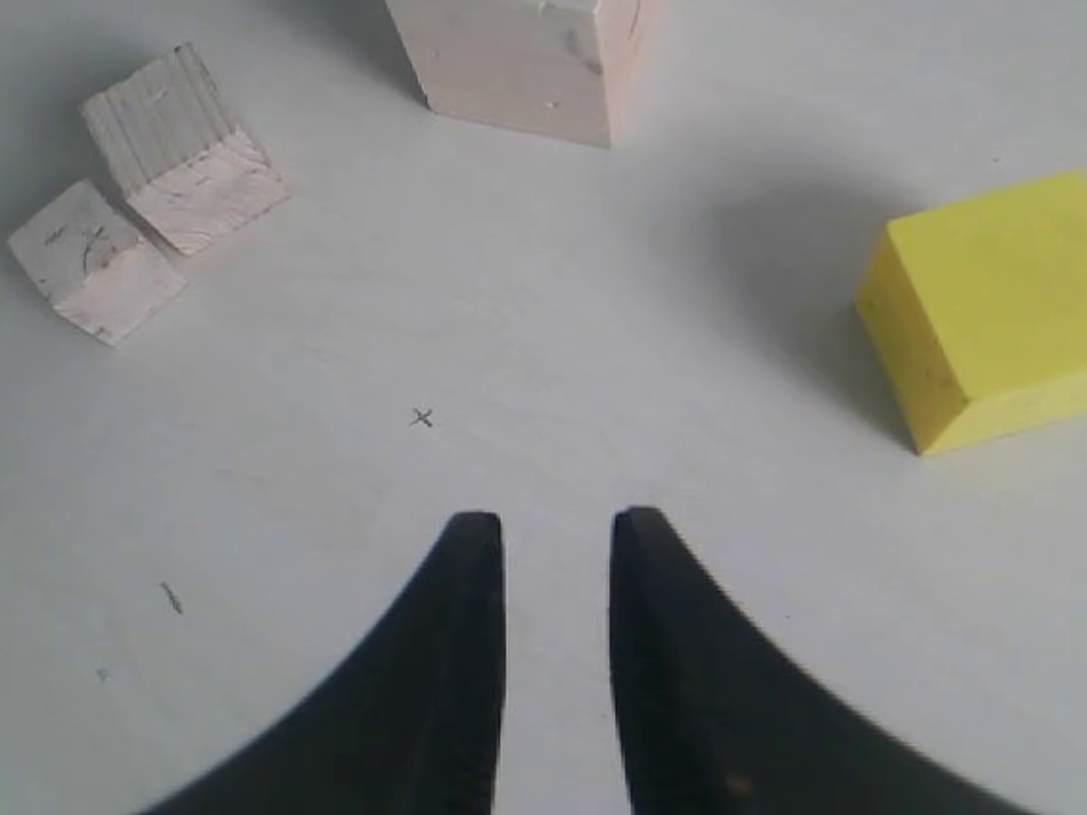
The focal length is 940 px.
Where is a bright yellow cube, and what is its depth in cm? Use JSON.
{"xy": [1011, 307], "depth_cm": 27.1}
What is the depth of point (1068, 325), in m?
0.27
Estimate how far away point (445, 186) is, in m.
0.39
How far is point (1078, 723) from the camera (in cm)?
28.3
